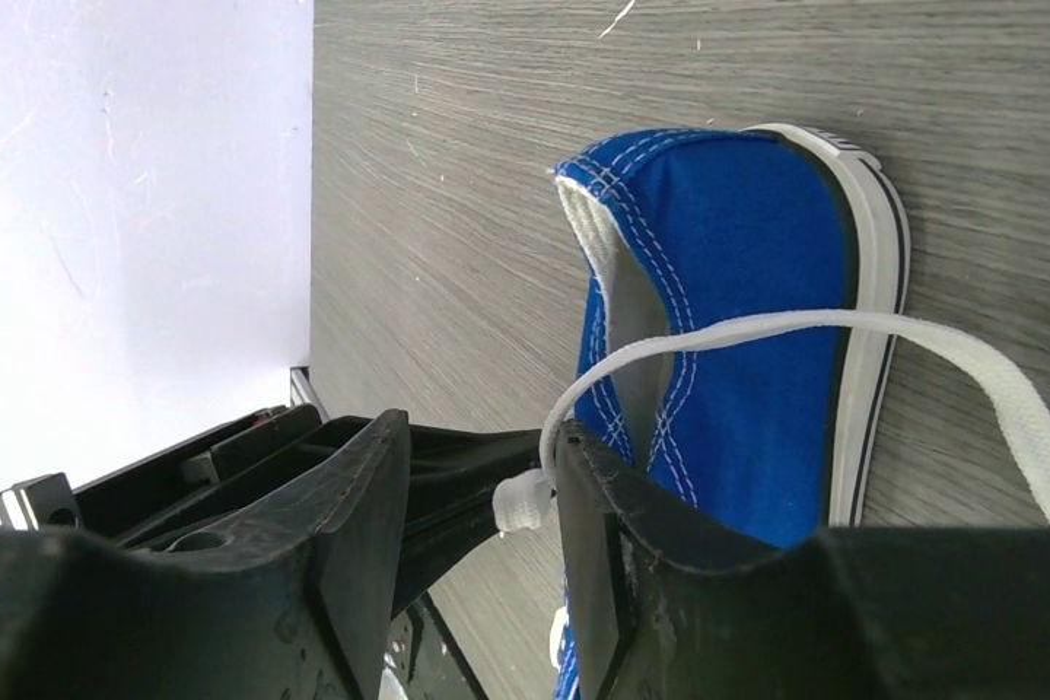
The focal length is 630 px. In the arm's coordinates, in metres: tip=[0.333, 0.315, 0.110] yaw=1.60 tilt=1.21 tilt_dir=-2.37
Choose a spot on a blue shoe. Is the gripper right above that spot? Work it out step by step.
Blue shoe: at (737, 225)
Where the gripper would land: (633, 404)
Error right in the picture ≈ 0.032 m
Error up in the picture ≈ 0.046 m
Picture right, in the arm's axes = (cos(yaw), sin(yaw)) = (cos(1.60), sin(1.60)) = (-0.029, 1.000)
Picture up, in the arm's axes = (-sin(yaw), cos(yaw)) = (-1.000, -0.029)
Move = error right × picture right + error up × picture up = 0.032 × (-0.029, 1.000) + 0.046 × (-1.000, -0.029) = (-0.047, 0.031) m
Target = tip + move = (0.333, 0.315) + (-0.047, 0.031) = (0.286, 0.346) m
Distance to move = √((-0.047)² + 0.031²) = 0.056 m
Lined up (within 0.02 m)? 0.056 ≥ 0.02, so no
